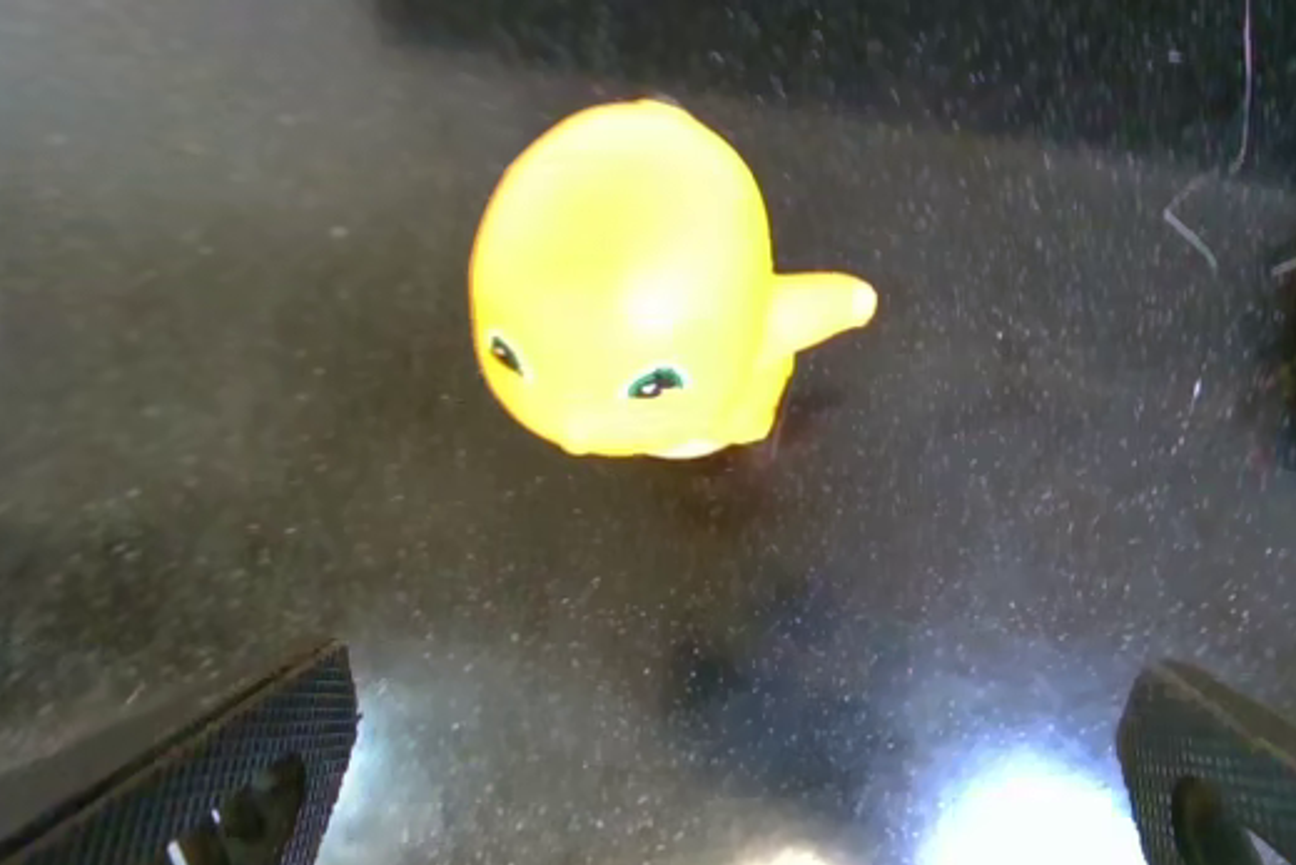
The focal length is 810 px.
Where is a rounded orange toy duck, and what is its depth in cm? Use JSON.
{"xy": [644, 325], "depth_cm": 14.4}
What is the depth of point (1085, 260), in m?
0.27
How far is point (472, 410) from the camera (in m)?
0.28
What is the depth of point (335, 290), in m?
0.30
